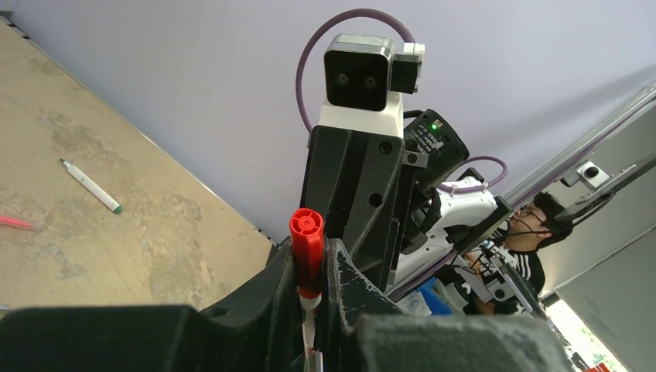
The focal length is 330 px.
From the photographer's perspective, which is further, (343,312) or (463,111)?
(463,111)

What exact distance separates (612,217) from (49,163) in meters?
3.25

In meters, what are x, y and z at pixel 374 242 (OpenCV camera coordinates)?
(0.024, 0.032, 0.198)

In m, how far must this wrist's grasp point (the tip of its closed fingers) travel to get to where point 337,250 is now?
0.03

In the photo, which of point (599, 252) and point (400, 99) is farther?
point (599, 252)

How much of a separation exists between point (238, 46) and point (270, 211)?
0.38 m

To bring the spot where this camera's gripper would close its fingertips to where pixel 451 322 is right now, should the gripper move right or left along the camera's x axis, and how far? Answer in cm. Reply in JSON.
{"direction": "right", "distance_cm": 2.0}

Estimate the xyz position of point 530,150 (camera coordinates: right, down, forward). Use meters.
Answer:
(0.448, -0.086, 0.749)

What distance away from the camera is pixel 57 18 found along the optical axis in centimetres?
66.2

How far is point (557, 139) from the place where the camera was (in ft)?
2.42

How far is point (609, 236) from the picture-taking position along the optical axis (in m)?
2.57

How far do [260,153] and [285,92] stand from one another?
15.1cm

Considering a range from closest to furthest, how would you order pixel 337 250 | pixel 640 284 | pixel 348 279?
pixel 348 279 < pixel 337 250 < pixel 640 284

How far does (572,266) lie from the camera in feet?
8.83

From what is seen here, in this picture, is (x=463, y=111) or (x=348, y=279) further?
(x=463, y=111)

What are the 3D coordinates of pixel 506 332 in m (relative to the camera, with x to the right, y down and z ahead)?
(0.017, 0.014, 0.033)

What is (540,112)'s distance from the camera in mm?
716

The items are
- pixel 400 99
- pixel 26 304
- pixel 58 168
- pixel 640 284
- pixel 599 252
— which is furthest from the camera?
pixel 599 252

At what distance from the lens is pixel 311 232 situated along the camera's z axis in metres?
0.12

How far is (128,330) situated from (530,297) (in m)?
0.76

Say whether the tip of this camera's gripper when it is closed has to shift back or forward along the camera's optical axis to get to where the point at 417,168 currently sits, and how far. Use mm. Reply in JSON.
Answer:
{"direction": "forward", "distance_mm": 66}

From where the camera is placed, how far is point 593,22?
648mm

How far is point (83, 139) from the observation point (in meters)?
0.55

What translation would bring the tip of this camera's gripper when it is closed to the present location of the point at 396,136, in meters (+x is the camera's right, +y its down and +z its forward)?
(0.045, -0.055, 0.049)

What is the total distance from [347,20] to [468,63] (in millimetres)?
262

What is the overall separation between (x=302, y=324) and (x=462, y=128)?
2.274 feet

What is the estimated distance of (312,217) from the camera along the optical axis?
0.404ft
